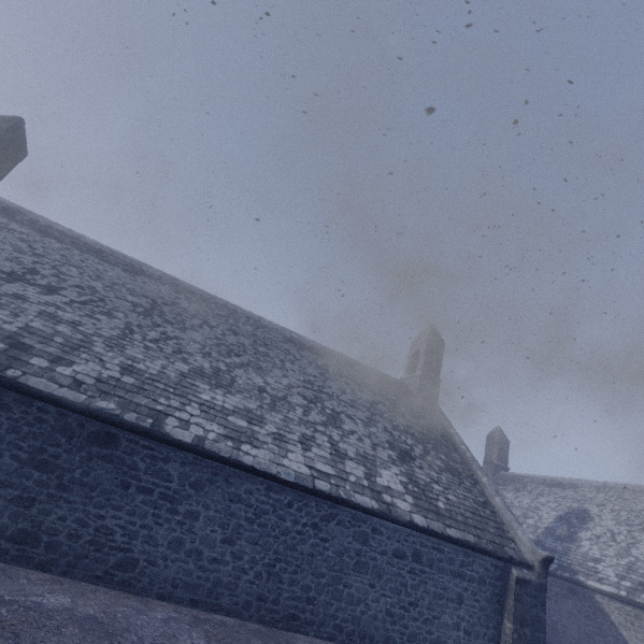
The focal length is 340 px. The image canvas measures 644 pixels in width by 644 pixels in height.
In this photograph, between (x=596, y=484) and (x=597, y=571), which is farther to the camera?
(x=596, y=484)

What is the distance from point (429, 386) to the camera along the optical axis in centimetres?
1785

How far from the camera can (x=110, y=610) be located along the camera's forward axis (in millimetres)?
6136

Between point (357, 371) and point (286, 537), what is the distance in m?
9.15

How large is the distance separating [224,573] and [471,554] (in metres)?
6.91

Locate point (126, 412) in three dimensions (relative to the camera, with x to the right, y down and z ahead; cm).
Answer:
(-440, 205, 789)

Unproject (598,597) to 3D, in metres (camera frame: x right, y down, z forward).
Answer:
(12.60, 12.55, 15.54)

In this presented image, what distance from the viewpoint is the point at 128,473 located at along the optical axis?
24.8 feet

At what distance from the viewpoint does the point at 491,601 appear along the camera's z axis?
964 centimetres

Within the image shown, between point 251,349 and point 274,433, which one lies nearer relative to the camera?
point 274,433

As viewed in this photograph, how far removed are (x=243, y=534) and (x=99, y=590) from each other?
9.05ft

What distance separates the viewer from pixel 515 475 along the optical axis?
93.8 ft

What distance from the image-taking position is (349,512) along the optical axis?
9.01 metres

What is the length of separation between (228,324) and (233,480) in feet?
24.3

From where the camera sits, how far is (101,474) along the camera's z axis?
7.39m

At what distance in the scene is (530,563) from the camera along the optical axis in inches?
402

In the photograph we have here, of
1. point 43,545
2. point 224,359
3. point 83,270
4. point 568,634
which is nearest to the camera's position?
point 43,545

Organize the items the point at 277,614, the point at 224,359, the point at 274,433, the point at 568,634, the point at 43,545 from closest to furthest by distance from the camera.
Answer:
the point at 43,545 < the point at 277,614 < the point at 274,433 < the point at 224,359 < the point at 568,634

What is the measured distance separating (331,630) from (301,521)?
239 centimetres

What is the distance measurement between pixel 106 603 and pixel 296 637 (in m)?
3.97

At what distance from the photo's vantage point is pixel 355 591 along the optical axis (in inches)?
333

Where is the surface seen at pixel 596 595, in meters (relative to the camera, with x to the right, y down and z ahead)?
(12.58, 12.54, 15.64)

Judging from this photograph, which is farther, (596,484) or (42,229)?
(596,484)
